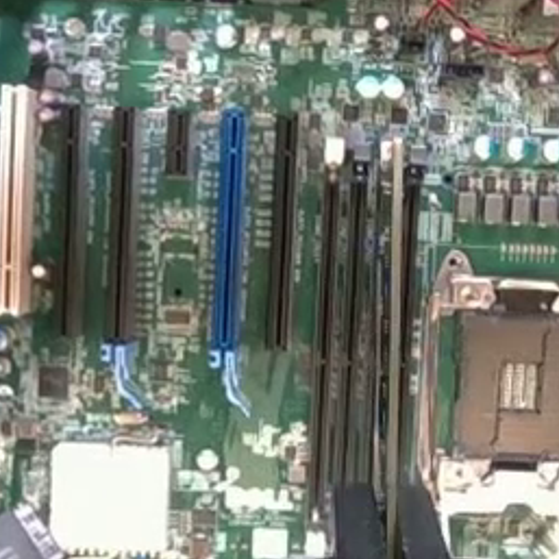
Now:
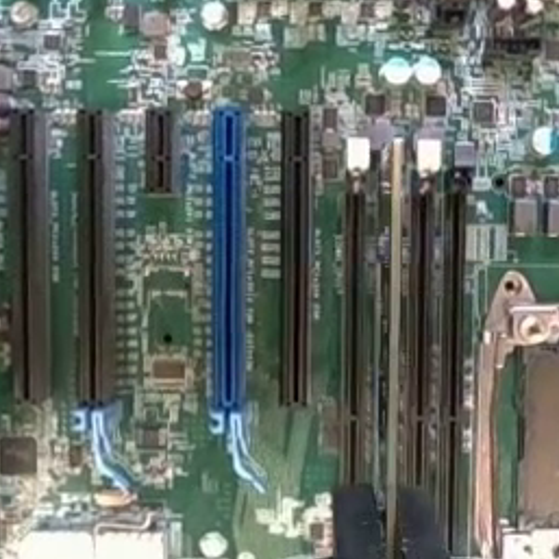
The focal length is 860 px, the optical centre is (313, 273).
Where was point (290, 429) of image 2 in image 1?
[272, 369]
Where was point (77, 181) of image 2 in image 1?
[111, 163]
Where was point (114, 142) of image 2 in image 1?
[141, 133]
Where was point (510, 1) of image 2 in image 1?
[461, 35]
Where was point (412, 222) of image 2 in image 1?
[376, 208]
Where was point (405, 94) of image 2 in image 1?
[375, 105]
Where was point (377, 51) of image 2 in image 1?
[354, 69]
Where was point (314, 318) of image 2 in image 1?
[295, 281]
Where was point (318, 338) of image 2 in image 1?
[298, 297]
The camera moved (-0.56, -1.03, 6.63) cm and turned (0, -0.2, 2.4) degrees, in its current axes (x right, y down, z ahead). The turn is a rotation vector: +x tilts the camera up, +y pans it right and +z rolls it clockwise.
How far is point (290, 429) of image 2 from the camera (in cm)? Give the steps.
Same point in image 1: (272, 369)
Lens distortion: small
With the camera's turn undone = (272, 369) rotated by (0, 0.2, -2.4) degrees = (279, 371)
Disparity in y = 371 − 429 = -58 px
Pixels from centre = 371 − 273 = 98 px
Depth = (focal length × move down − pixels from centre × move ahead) ÷ disparity = (860 × (-1.03) − 98 × 6.63) ÷ (-58) = (-885.8 − 649.74) ÷ (-58) = -1535.54 ÷ (-58) = 26.5 cm
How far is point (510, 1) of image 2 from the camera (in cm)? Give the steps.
Same point in image 1: (461, 35)
Lens distortion: small
With the camera's turn undone = (461, 35) rotated by (0, 0.2, -2.4) degrees = (454, 29)
Disparity in x = 454 − 510 = -56 px
Pixels from centre = 454 − 313 = 141 px
Depth = (focal length × move right − pixels from centre × move ahead) ÷ disparity = (860 × (-0.56) − 141 × 6.63) ÷ (-56) = (-481.6 − 934.83) ÷ (-56) = -1416.43 ÷ (-56) = 25.3 cm
